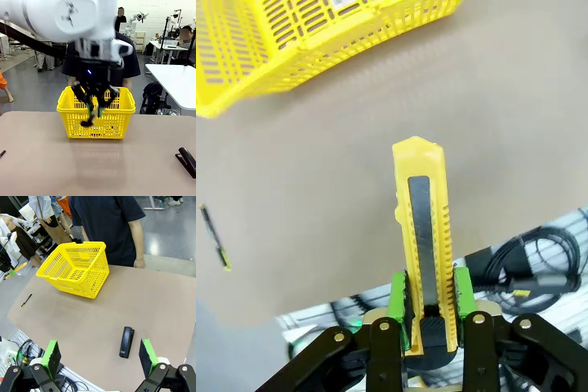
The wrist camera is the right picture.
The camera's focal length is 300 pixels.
Q: the depth at the surface at (x=500, y=175) (inches)? Format: JSON
A: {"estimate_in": 16.4}
Q: Which one is deeper in the image, the utility knife seen at (x=422, y=245) or the surface at (x=310, y=247)? Format: JSON
A: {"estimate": "surface at (x=310, y=247)"}
Q: Which of the surface at (x=331, y=164) and the surface at (x=428, y=296) is the camera farther from? Format: JSON
A: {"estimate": "surface at (x=331, y=164)"}
Q: What's the camera depth reading for the surface at (x=232, y=339) (inches)? Format: JSON
A: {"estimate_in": 68.4}
Q: Estimate, in the real 3D scene, the distance from the utility knife seen at (x=422, y=245) to the surface at (x=346, y=245). In inches, please. Format: JSON
A: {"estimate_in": 14.2}
Q: How far into the scene is the surface at (x=268, y=147), counting from the camera (inches)? Format: JSON
A: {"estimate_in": 17.5}
Q: distance camera the surface at (x=346, y=245)
In inches, please. Format: JSON
A: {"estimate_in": 18.5}
